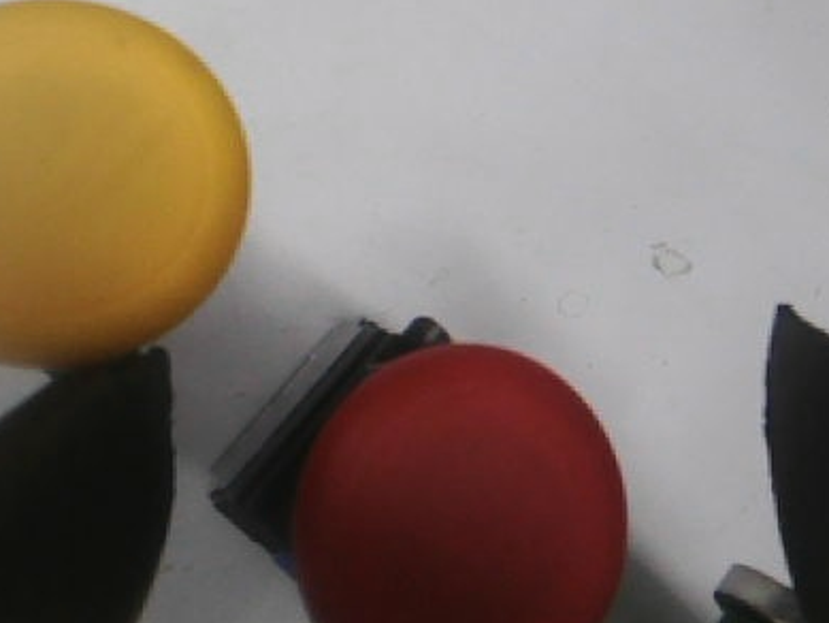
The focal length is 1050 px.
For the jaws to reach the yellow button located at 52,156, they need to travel 0.042 m left, 0.036 m up and 0.004 m forward.
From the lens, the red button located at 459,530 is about 0.114 m away.
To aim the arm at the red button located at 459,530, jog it 0.001 m left and 0.004 m down.
